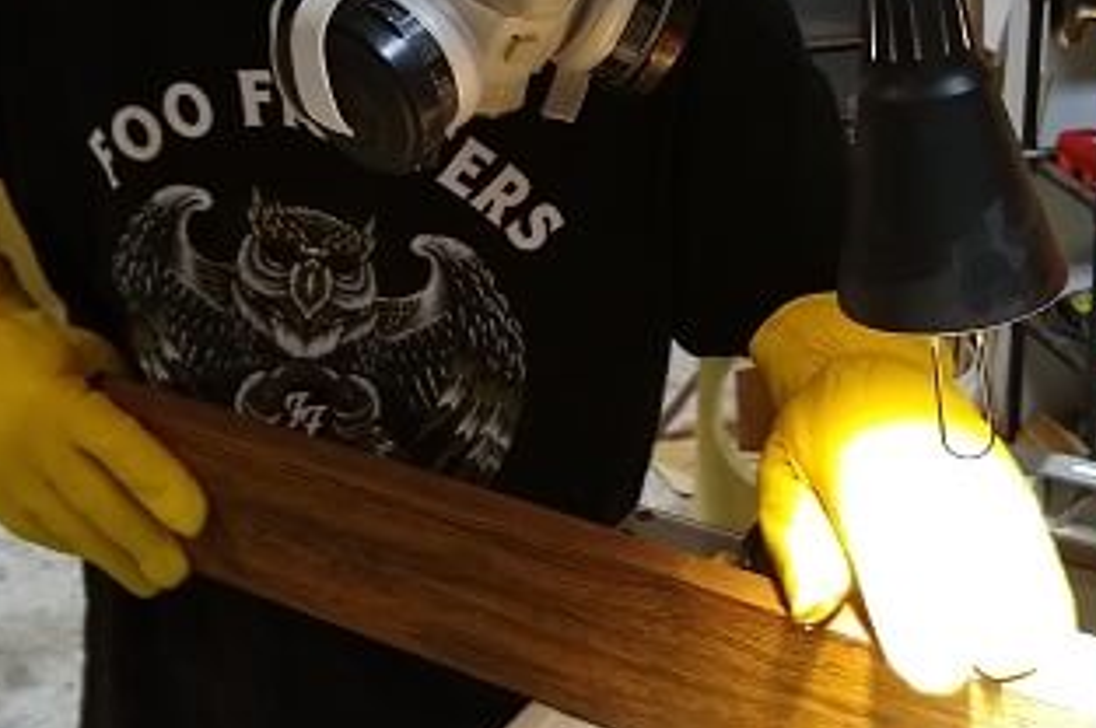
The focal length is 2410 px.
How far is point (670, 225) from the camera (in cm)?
127.0
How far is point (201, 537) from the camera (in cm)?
123.4
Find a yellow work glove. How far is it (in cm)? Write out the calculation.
Location: (901, 505)
Edges: (775, 313), (1017, 673)
Span in the image = sqrt((1017 - 775)^2 + (673 - 313)^2) = 434 px
Physical span ≈ 19.1 cm
Depth = focal length * physical span / span in the image = 2410 * 19.1 / 434 = 106.1 cm
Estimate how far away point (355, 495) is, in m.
1.150
